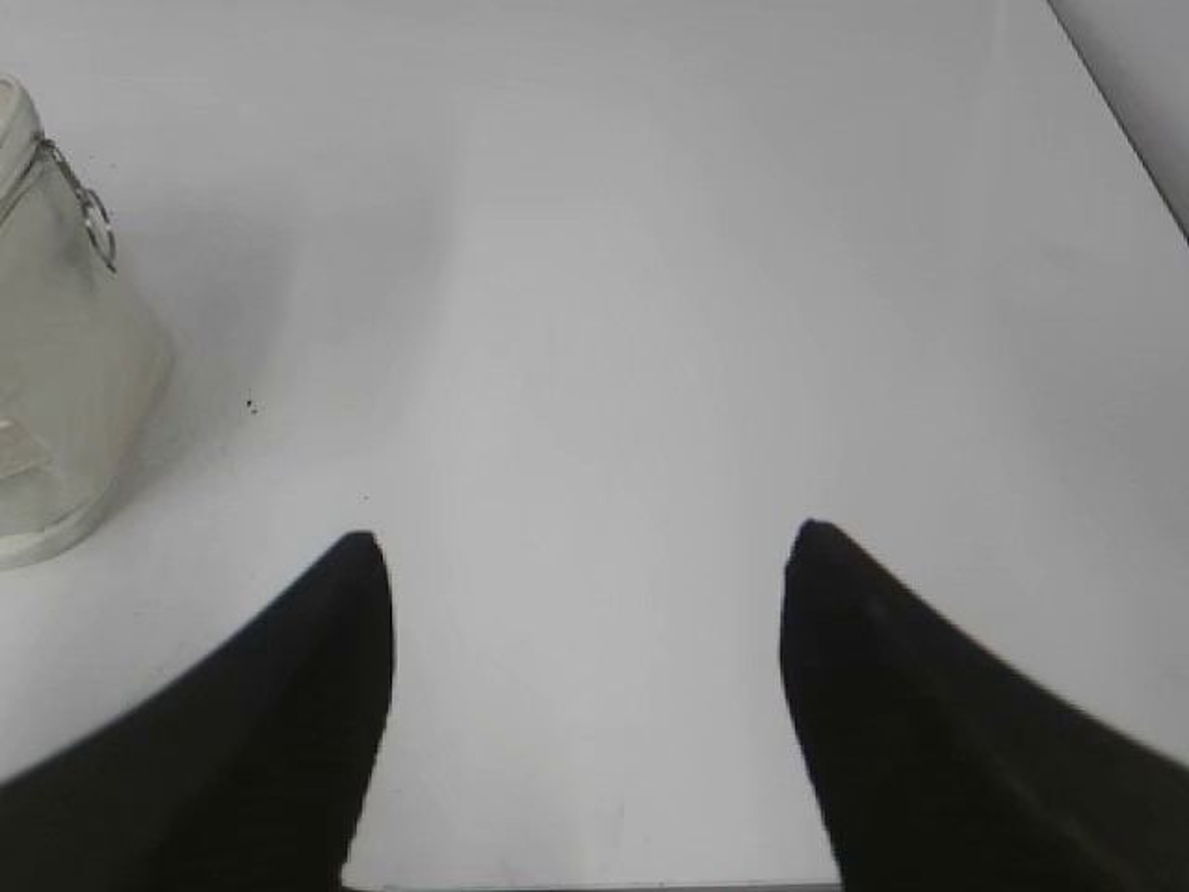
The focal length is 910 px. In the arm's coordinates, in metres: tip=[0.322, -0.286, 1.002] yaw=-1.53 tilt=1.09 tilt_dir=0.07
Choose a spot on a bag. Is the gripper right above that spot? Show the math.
Bag: at (56, 372)
Going straight down, the gripper lands: below the image
Gap right in the image ≈ -0.204 m
Gap up in the image ≈ 0.173 m
Image right, in the arm's axes = (cos(yaw), sin(yaw)) = (cos(-1.53), sin(-1.53)) = (0.041, -0.999)
Image up, in the arm's axes = (-sin(yaw), cos(yaw)) = (0.999, 0.041)
Move = gap right × image right + gap up × image up = -0.204 × (0.041, -0.999) + 0.173 × (0.999, 0.041) = (0.164, 0.211) m
Goal = tip + move = (0.322, -0.286) + (0.164, 0.211) = (0.486, -0.075) m
Length of the move = √(0.164² + 0.211²) = 0.267 m
Lined up (within 0.02 m)? 0.267 ≥ 0.02, so no
